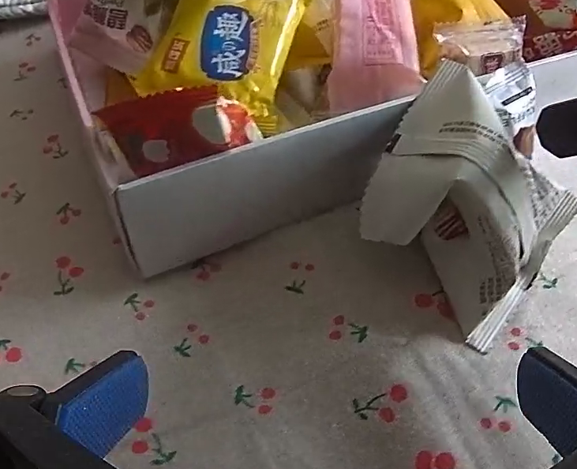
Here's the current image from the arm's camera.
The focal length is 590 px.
What depth would a depth sensor at the camera report for pixel (482,144) in cm?
=> 17.9
depth of pixel (96,227)
Measure in cm.
=> 23.8
how far behind pixel (158,163), depth-wise, is pixel (27,156) in cm?
=> 6.9
the depth at pixel (215,110) in cm?
=> 18.0
Need depth of pixel (193,420) from the camera. Measure in cm.
=> 18.5
